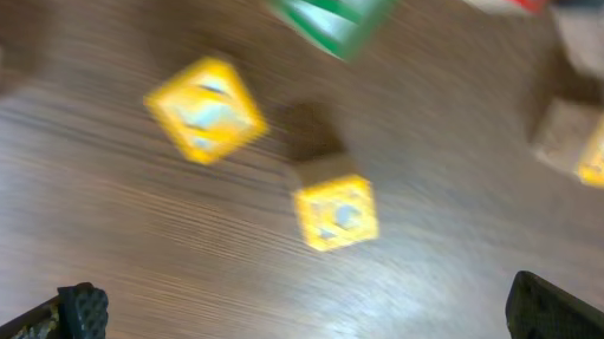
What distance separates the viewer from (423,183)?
20.1 cm

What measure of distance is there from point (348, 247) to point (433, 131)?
76 mm

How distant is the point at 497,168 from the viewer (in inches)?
8.02

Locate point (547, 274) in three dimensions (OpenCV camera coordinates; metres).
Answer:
(0.152, 0.065, 0.238)

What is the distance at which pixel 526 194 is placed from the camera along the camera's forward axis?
21.3 centimetres

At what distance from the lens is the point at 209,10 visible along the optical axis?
0.16 meters

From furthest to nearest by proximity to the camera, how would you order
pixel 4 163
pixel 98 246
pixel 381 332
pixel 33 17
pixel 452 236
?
pixel 381 332
pixel 452 236
pixel 98 246
pixel 4 163
pixel 33 17

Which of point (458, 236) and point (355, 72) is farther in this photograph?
point (458, 236)

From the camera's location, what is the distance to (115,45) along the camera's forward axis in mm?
157

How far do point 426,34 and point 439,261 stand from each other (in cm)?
12.7

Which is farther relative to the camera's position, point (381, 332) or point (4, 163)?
point (381, 332)

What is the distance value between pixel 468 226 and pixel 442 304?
56 mm

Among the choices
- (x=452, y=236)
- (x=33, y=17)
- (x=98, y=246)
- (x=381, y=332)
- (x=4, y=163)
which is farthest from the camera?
(x=381, y=332)

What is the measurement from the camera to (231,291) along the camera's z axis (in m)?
0.21

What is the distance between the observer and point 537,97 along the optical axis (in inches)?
7.51

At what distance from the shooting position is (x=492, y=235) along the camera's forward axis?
0.724 ft

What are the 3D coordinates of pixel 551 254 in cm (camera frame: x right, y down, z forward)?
(15.0, 5.1, 23.3)

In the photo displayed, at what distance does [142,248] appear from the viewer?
196 millimetres

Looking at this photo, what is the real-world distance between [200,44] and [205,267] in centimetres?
11.5

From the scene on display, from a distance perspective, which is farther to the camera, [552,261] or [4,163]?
[552,261]

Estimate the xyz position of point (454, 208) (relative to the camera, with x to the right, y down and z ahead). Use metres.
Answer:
(0.083, 0.021, 0.210)

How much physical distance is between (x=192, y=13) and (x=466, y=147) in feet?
0.47

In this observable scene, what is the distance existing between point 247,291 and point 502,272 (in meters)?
0.15
